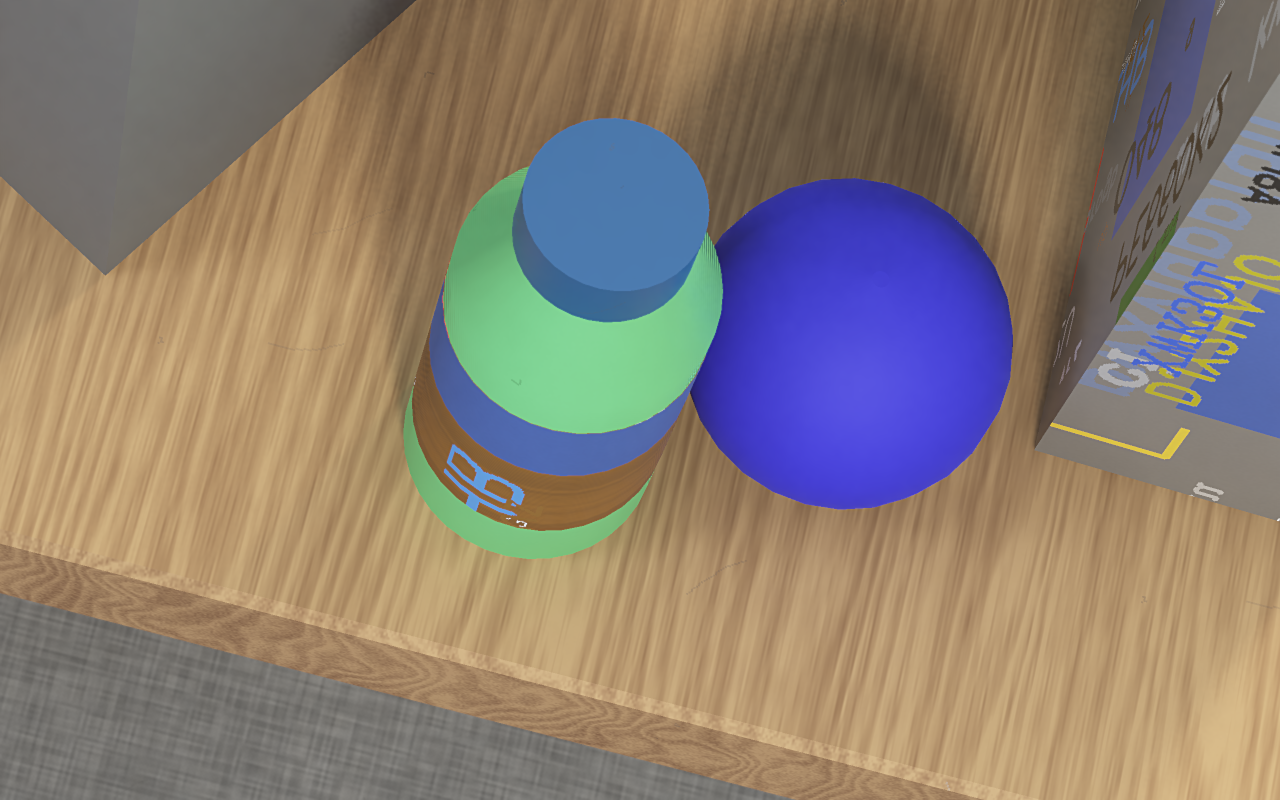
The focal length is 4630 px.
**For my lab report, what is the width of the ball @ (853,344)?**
52 mm.

